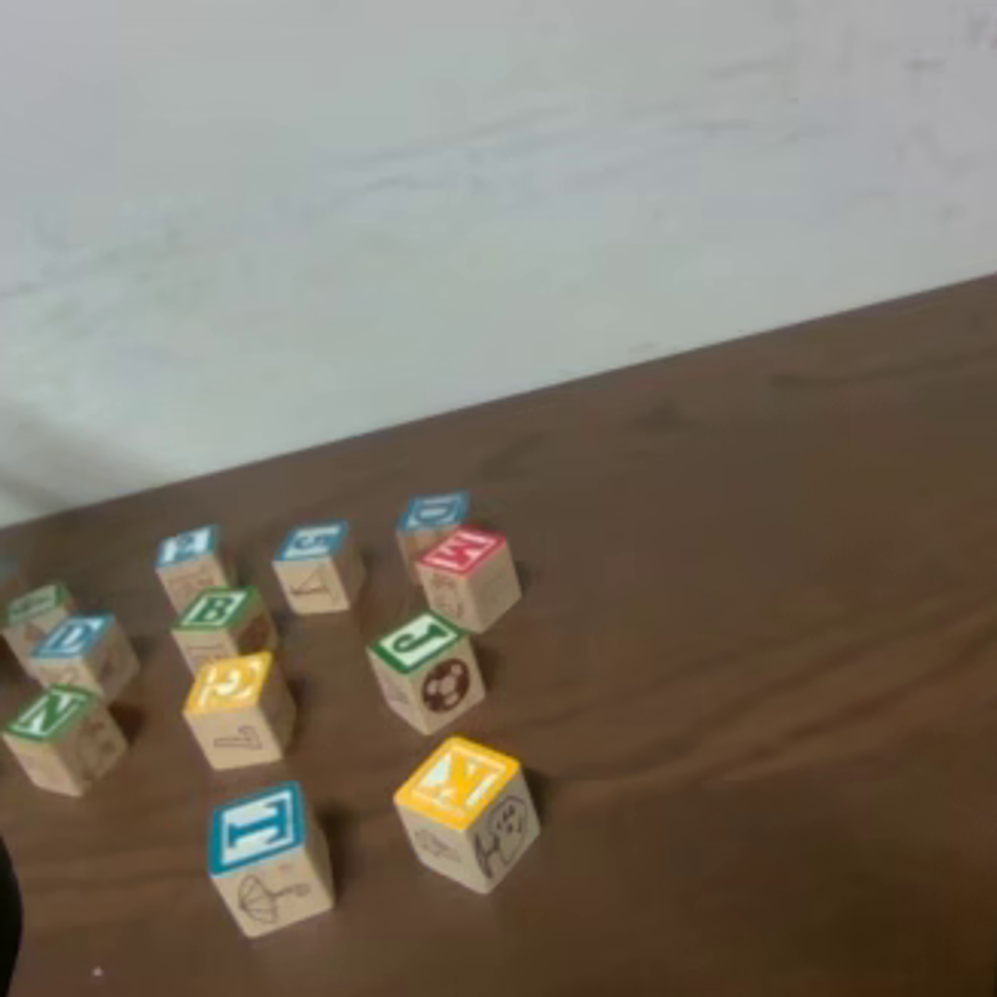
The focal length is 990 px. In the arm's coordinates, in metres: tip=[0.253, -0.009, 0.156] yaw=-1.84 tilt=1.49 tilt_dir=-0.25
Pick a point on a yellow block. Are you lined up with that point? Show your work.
Yellow block: at (461, 779)
Where the gripper would land, going straight down: below the image
Gap right in the image: about -0.043 m
Gap up in the image: about 0.161 m
Image right, in the arm's axes = (cos(yaw), sin(yaw)) = (cos(-1.84), sin(-1.84)) = (-0.266, -0.964)
Image up, in the arm's axes = (-sin(yaw), cos(yaw)) = (0.964, -0.266)
Move = gap right * image right + gap up * image up = -0.043 * (-0.266, -0.964) + 0.161 * (0.964, -0.266) = (0.167, -0.001) m
New position = tip + move = (0.253, -0.009) + (0.167, -0.001) = (0.420, -0.010) m
Length of the move = sqrt(0.167^2 + (-0.001)^2) = 0.167 m
Lined up (within 0.02 m)? 0.167 >= 0.02, so no
